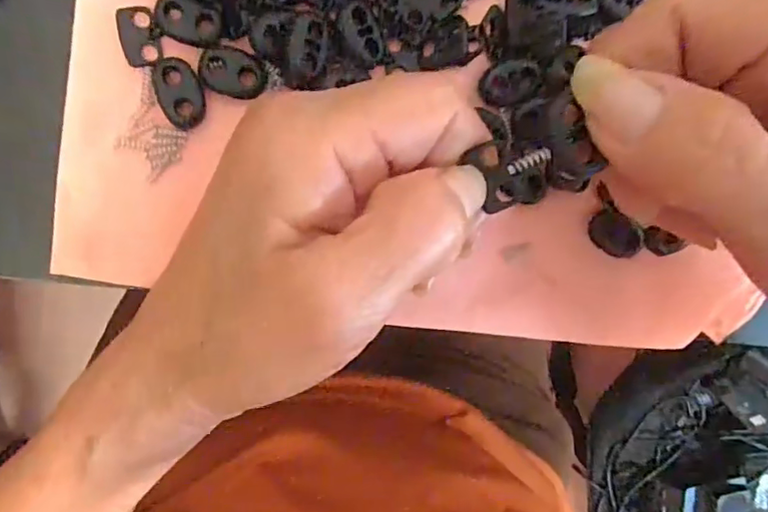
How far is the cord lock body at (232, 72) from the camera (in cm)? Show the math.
Endpoints: (197, 72), (267, 72)
Real size ≈ 2.3 cm
Size in the image = 267 - 197 = 70 px
Focal length ≈ 560 px
Depth = focal length × real size / size in the image = 560 × 2.3 / 70 = 18.4 cm
